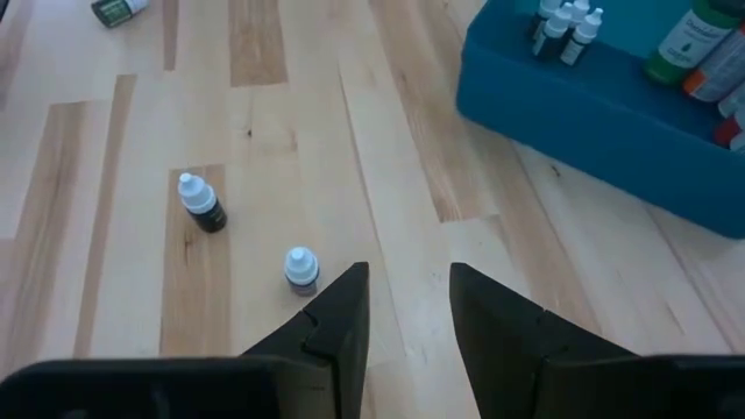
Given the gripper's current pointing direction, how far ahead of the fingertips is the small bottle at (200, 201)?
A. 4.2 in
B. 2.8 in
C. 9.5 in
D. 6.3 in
A.
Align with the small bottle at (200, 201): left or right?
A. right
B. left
B.
